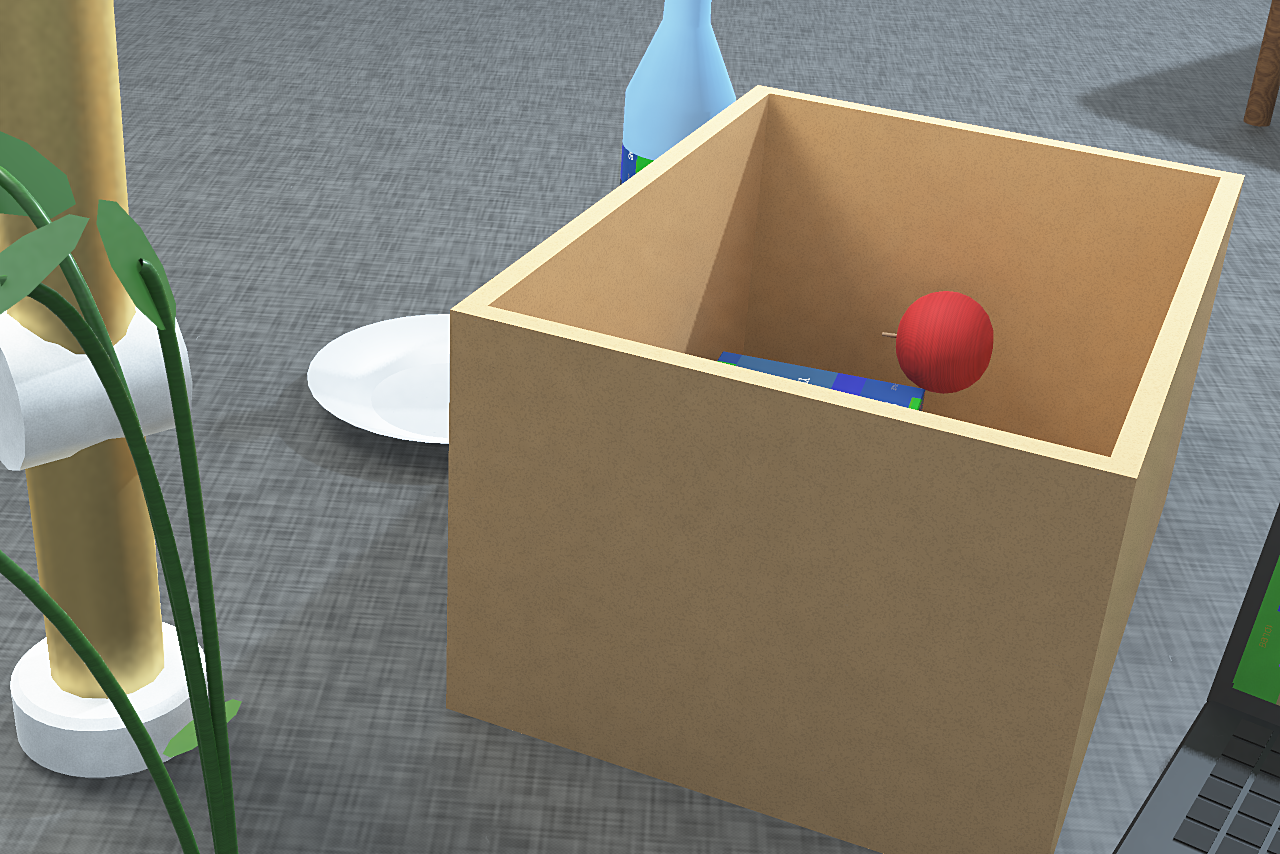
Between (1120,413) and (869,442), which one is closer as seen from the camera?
(869,442)

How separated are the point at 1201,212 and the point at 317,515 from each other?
54.8 centimetres

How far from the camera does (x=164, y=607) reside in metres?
0.913

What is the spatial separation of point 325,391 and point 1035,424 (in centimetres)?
45.9

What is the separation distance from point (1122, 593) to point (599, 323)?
0.969ft

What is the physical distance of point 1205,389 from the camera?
4.042ft

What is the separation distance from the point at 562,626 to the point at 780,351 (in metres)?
0.389

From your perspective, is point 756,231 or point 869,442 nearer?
point 869,442

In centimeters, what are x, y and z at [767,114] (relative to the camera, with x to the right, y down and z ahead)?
(8.0, -19.7, 106.8)

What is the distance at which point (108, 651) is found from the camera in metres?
0.775

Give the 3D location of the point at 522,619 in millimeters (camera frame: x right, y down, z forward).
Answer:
(-56, 92, 806)

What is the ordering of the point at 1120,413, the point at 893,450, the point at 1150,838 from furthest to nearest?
the point at 1120,413
the point at 1150,838
the point at 893,450

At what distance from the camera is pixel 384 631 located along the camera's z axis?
906 millimetres

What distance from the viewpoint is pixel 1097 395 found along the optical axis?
105.8 centimetres

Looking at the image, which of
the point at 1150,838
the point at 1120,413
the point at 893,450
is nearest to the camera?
the point at 893,450

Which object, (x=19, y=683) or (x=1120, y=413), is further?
(x=1120, y=413)

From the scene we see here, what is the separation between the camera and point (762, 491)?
0.722 meters

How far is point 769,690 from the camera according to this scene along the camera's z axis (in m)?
0.765

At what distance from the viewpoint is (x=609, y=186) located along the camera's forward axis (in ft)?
5.006

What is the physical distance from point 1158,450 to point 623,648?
0.263 meters

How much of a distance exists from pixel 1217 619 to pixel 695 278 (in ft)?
1.182

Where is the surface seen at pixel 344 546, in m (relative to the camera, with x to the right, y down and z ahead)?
(-0.170, 0.069, 0.977)

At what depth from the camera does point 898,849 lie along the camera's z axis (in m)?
0.773
